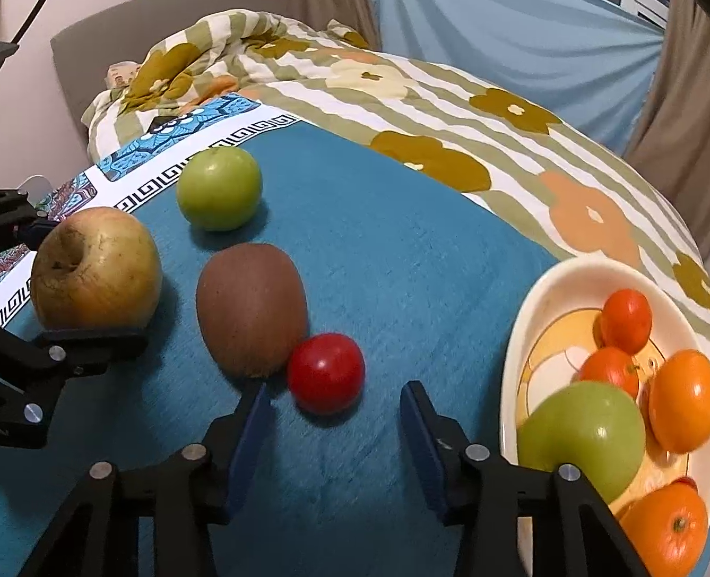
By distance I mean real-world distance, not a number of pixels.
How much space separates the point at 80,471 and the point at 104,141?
0.893m

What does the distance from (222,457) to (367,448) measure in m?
0.068

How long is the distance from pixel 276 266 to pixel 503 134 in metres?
0.789

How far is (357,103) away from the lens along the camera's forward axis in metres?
0.731

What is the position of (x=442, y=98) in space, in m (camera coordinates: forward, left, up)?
(0.803, -0.259, 0.551)

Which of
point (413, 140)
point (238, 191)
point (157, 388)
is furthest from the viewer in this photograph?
point (413, 140)

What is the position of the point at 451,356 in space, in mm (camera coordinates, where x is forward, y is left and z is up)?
(149, -46, -32)

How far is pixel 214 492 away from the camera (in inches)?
2.36

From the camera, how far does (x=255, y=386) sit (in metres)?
0.107

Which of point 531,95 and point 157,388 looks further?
point 531,95

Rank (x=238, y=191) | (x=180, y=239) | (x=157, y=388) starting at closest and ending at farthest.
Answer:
(x=157, y=388) → (x=238, y=191) → (x=180, y=239)

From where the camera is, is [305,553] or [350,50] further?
[350,50]

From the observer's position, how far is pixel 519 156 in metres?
0.624

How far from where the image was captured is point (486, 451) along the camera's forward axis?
0.072 m

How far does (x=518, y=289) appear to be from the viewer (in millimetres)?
178

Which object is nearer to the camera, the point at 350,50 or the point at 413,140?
the point at 413,140

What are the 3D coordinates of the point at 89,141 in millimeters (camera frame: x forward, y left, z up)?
(652, 772, 458)

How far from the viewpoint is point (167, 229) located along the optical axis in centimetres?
18.9

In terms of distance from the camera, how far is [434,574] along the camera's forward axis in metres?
0.089

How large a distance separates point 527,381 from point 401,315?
2.81 inches

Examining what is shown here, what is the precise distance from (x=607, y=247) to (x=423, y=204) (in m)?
0.529

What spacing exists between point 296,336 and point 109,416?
0.104 metres

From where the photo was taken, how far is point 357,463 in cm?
11.7
